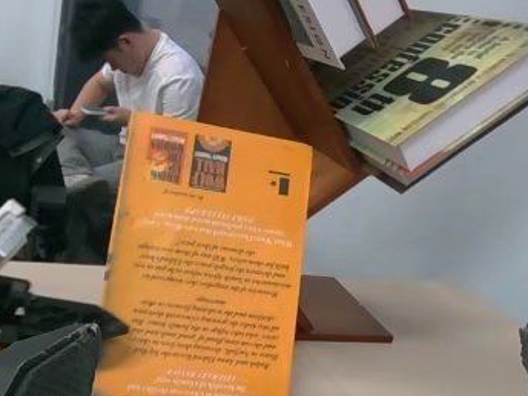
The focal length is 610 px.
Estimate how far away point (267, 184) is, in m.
0.530
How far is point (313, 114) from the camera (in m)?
0.596
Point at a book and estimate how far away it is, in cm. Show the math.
Location: (442, 72)
Edges: (347, 129), (527, 24)
Size in pixels = √((527 - 347)² + (129 - 24)²) = 208 px
Physical size ≈ 16.9 cm
Depth = focal length × physical size / size in pixels = 610 × 16.9 / 208 = 49.6 cm
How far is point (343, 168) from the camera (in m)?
0.619
